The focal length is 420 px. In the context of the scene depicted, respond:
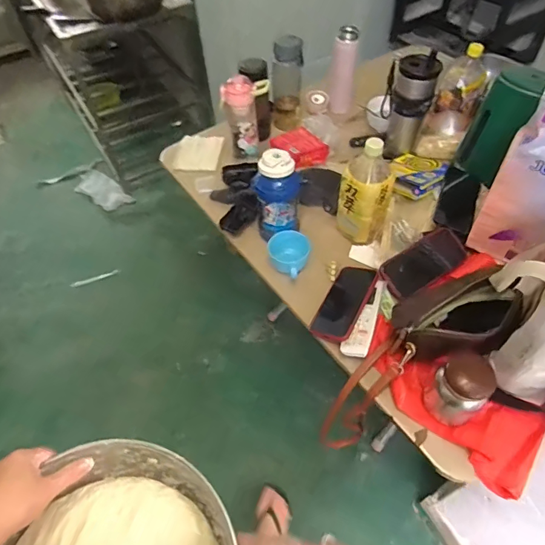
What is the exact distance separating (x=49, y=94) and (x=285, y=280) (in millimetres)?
2168

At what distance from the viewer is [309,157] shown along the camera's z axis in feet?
3.184

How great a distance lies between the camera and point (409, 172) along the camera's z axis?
90.5 cm

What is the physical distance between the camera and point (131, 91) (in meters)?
2.123

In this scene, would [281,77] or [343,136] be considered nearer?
[281,77]

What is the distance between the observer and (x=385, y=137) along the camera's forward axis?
98.7cm

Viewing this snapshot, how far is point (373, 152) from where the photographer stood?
27.87 inches

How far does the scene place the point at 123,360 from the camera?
5.238 feet

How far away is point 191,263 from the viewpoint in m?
1.736

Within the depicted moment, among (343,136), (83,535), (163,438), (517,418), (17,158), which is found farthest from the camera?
(17,158)

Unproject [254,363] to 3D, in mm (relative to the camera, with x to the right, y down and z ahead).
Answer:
(-62, 307, 1421)

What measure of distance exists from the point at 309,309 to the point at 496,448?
1.162 feet

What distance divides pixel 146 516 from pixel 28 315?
1.325 m

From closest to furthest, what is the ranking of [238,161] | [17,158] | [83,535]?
[83,535]
[238,161]
[17,158]

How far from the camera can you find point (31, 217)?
1.830m

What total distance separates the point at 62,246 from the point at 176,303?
0.520 m

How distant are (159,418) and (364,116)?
109.3 cm

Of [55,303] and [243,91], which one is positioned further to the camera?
[55,303]

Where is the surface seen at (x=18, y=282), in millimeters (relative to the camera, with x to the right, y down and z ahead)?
(-971, 38, 1610)

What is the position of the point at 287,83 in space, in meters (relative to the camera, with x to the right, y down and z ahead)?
(0.036, -0.454, 1.011)

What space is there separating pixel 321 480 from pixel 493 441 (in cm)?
78.3

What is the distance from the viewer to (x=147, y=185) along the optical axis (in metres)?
1.878
